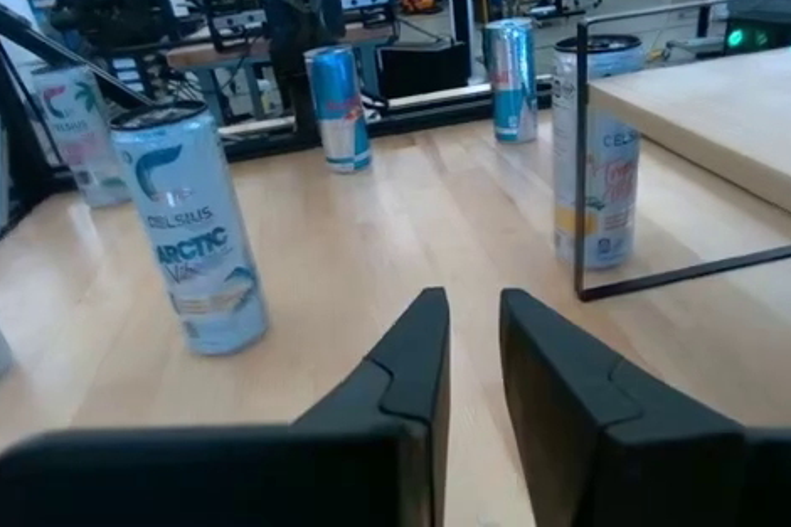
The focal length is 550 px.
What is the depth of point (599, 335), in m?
0.328
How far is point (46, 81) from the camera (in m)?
0.550
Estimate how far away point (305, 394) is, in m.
0.312
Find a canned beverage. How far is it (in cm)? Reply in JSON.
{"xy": [165, 138], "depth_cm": 28.4}
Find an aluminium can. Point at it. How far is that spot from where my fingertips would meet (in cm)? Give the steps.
Where the fingertips would meet: at (473, 316), depth ≈ 10.9 cm
Aluminium can: at (64, 86), depth ≈ 55.5 cm
Ahead = object depth - fingertip depth = 55.5 - 10.9 = 44.6 cm
Right of the fingertips ≈ -37.3 cm
Down from the fingertips ≈ -15.7 cm
Distance = sqrt(ahead^2 + right^2 + down^2) = sqrt(44.6^2 + (-37.3)^2 + (-15.7)^2) = 60.2 cm
